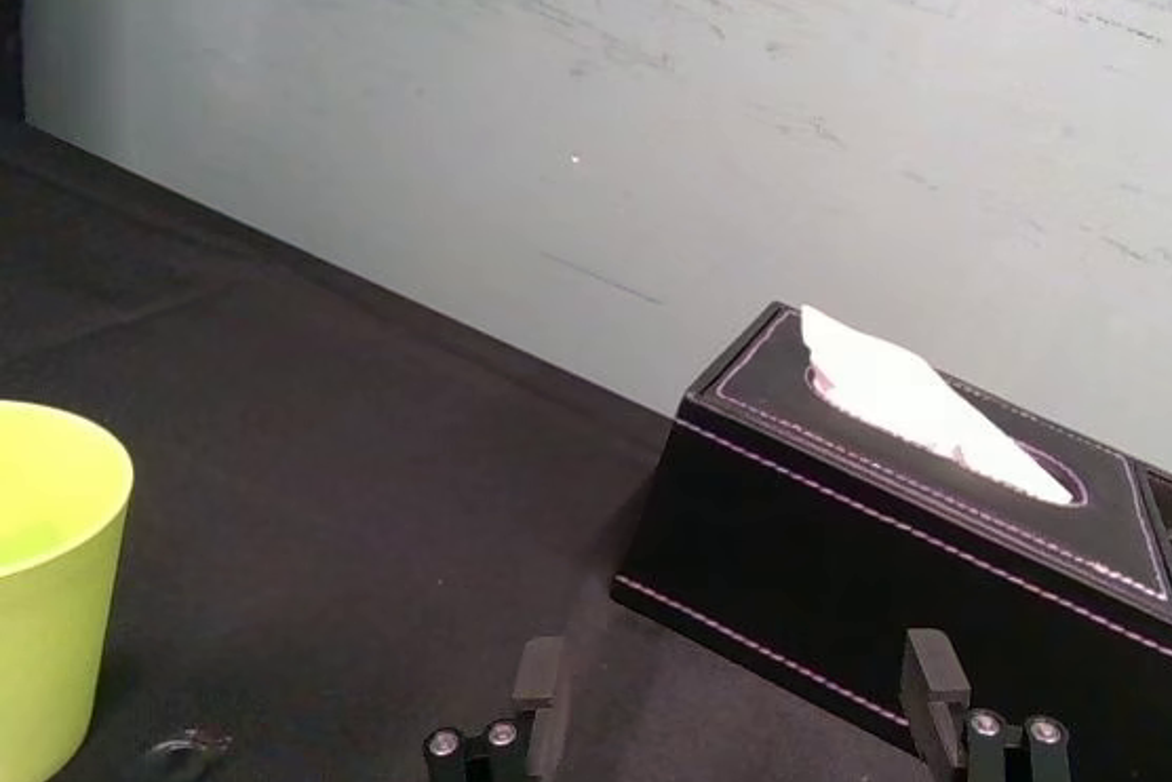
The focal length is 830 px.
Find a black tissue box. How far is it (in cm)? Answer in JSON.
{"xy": [962, 589], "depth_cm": 26.8}
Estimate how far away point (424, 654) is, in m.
0.27
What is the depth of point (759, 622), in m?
0.30
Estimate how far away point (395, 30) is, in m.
0.70
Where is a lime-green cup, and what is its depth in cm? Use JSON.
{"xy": [49, 597], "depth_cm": 16.8}
